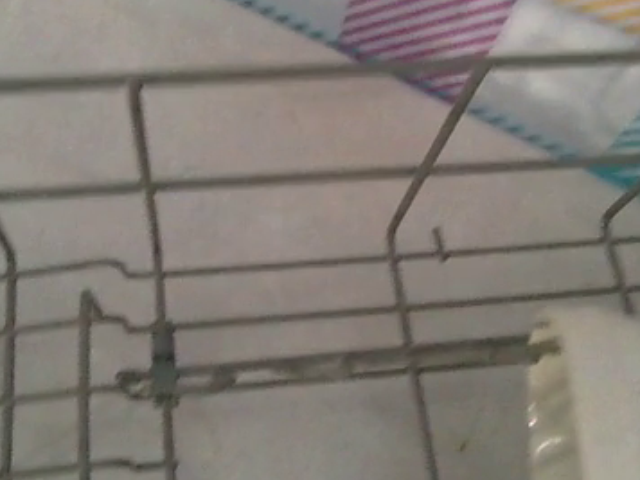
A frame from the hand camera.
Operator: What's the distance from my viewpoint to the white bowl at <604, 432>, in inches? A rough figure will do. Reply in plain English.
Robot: The white bowl at <604, 432> sits 8 inches from the camera.
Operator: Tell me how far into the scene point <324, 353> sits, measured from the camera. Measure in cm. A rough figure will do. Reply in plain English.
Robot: Point <324, 353> is at a depth of 35 centimeters.
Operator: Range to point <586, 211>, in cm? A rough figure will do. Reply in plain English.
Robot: Point <586, 211> has a depth from the camera of 41 centimeters.
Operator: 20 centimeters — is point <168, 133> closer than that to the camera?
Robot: no
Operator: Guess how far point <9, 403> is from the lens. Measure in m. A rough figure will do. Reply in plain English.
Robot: Looking through the camera, point <9, 403> is about 0.31 meters away.
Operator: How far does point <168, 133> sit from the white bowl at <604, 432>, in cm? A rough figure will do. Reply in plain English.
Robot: A straight line from the white bowl at <604, 432> to point <168, 133> would be 28 centimeters long.
